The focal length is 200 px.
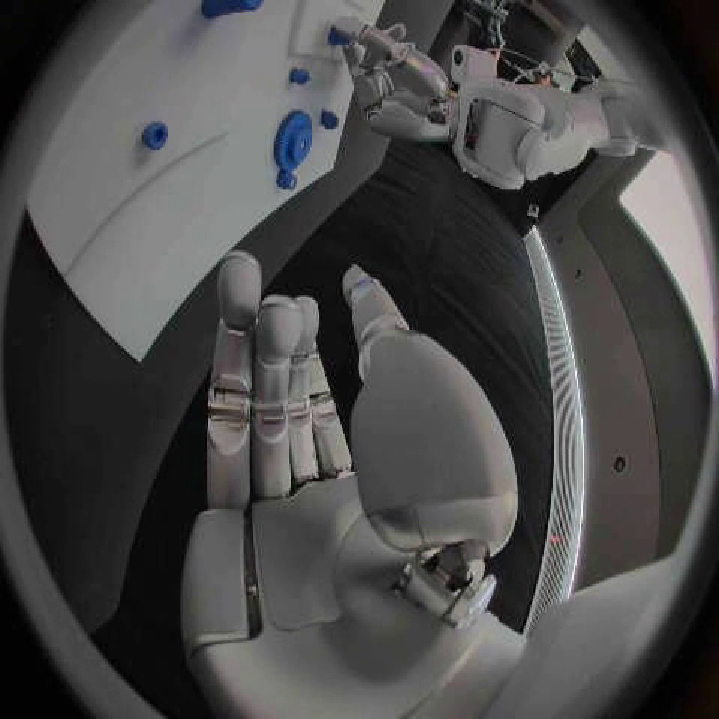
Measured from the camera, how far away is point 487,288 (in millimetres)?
1190

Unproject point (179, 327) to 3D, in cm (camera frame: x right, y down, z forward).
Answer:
(-19.7, -2.9, 17.7)

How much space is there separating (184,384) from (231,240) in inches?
6.85

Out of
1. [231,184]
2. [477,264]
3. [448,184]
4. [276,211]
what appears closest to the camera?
[231,184]

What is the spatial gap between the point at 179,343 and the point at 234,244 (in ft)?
0.380

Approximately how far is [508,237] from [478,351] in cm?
182.7

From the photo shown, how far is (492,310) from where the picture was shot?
112.1 cm

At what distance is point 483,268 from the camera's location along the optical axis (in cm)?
125.7

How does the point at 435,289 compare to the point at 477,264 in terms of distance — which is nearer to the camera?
the point at 435,289

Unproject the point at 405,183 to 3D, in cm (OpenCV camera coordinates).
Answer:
(39.9, -108.0, 129.7)

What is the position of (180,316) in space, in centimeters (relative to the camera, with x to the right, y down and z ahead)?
(-19.1, -3.8, 17.3)

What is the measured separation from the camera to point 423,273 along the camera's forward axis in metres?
0.983

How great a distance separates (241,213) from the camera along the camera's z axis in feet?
0.601

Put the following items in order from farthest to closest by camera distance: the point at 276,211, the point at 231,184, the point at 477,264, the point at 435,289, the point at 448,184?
1. the point at 448,184
2. the point at 477,264
3. the point at 435,289
4. the point at 276,211
5. the point at 231,184

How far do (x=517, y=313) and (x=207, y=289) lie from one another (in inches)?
71.68

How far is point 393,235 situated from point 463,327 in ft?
1.775

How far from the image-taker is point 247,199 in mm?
179

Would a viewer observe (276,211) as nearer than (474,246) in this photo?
Yes

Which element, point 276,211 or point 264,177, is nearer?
point 264,177

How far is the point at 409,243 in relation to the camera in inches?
40.62

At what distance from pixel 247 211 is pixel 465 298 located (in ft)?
3.799

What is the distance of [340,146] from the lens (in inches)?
11.90

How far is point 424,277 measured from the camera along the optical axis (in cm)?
97.5
